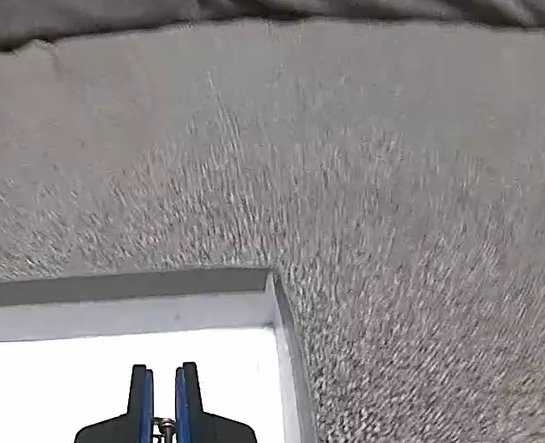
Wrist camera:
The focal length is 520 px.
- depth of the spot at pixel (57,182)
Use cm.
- I'd estimate 31.5 cm.
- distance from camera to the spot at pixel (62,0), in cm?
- 52.5 cm, roughly.
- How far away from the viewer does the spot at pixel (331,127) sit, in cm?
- Roughly 35.0 cm from the viewpoint.
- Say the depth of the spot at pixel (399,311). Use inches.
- 8.9 in.
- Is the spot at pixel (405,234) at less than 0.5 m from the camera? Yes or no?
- Yes
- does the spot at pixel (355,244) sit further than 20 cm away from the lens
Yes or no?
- Yes
